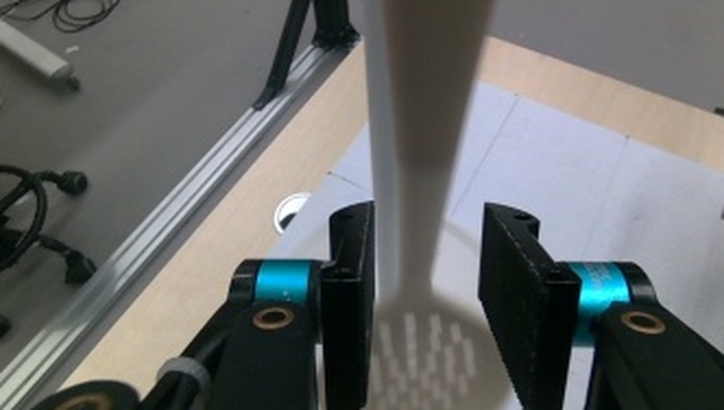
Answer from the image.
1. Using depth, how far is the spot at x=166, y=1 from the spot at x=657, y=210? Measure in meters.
About 1.69 m
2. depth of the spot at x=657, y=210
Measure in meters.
About 0.44 m
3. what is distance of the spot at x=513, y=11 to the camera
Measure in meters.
About 1.59 m
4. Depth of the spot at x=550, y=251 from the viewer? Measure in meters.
About 0.42 m
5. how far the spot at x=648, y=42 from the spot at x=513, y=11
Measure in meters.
About 0.44 m
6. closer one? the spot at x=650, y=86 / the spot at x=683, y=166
The spot at x=683, y=166
